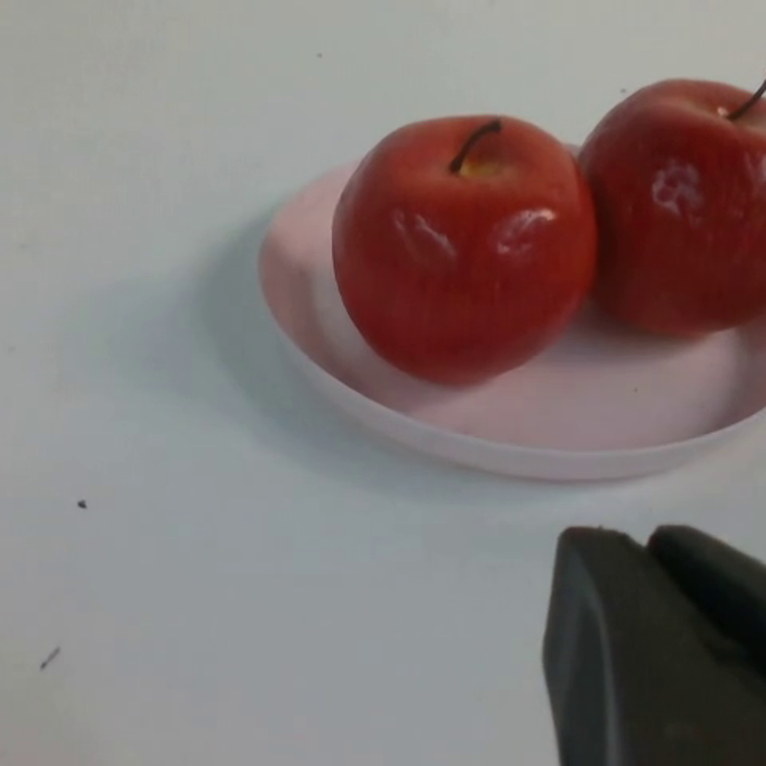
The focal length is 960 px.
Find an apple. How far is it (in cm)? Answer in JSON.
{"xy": [465, 238], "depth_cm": 26.4}
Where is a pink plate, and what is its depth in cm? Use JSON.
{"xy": [613, 402], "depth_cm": 30.7}
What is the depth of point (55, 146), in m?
0.44
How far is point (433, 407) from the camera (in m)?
0.31
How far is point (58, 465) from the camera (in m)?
0.29
